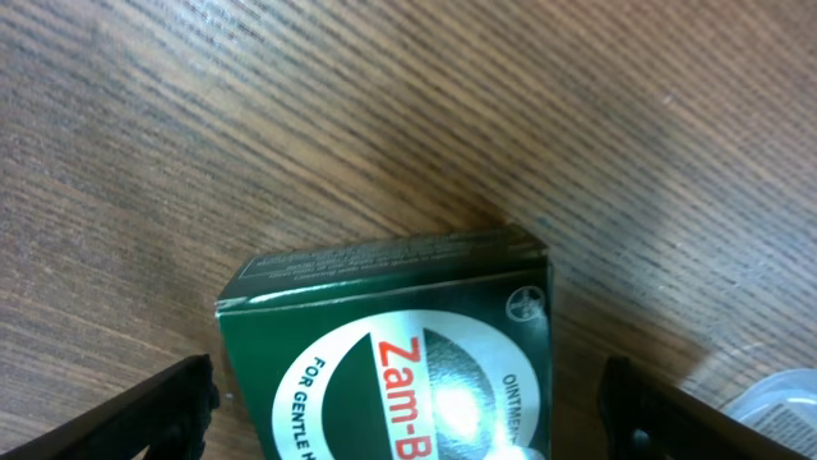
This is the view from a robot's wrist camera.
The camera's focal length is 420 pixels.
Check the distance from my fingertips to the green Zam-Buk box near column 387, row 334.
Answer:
Distance is 2.3 centimetres.
